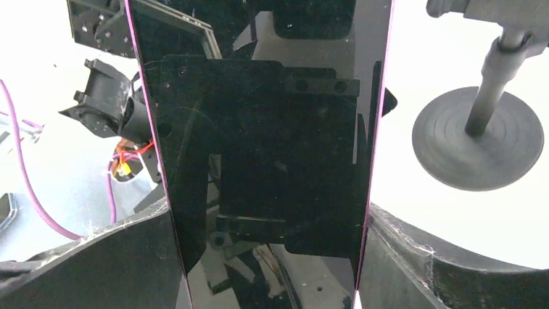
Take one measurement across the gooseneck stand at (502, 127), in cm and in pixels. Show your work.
Actual size ≈ 9.9 cm
Opposite edges: (463, 87), (535, 161)
Size in the image = √((535 - 463)² + (161 - 87)²) = 103 px
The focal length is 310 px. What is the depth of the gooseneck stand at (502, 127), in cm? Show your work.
Distance from the camera = focal length × actual size / size in the image = 310 × 9.9 / 103 = 29.8 cm
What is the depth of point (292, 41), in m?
0.081
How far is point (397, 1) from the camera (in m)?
0.405
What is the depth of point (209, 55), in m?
0.084
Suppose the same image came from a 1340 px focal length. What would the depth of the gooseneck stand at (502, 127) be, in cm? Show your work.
Distance from the camera = focal length × actual size / size in the image = 1340 × 9.9 / 103 = 128.8 cm
